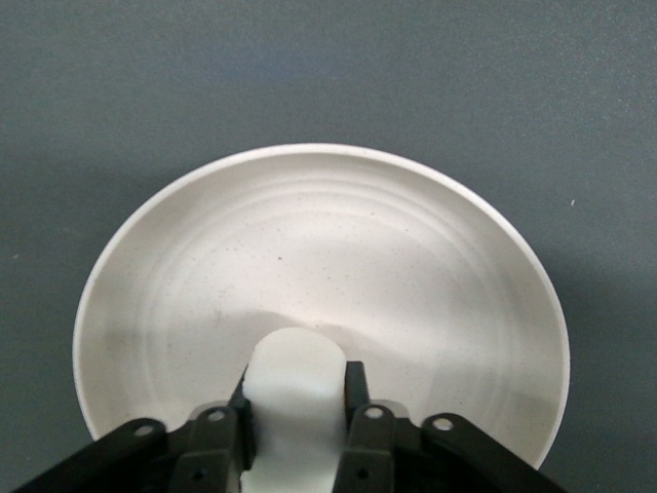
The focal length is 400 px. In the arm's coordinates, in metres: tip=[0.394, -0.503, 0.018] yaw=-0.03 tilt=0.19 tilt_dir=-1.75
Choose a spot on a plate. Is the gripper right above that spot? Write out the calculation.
Plate: pixel (356, 245)
Spot straight below the gripper: (306, 401)
Gap right in the image ≈ 0.021 m
Gap up in the image ≈ 0.062 m
Image right, in the arm's axes = (cos(yaw), sin(yaw)) = (cos(-0.03), sin(-0.03)) = (1.000, -0.030)
Image up, in the arm's axes = (-sin(yaw), cos(yaw)) = (0.030, 1.000)
Move = gap right * image right + gap up * image up = 0.021 * (1.000, -0.030) + 0.062 * (0.030, 1.000) = (0.023, 0.061) m
Target = tip + move = (0.394, -0.503) + (0.023, 0.061) = (0.417, -0.442) m
Length of the move = sqrt(0.023^2 + 0.061^2) = 0.065 m
Lined up (within 0.02 m)? 0.065 >= 0.02, so no
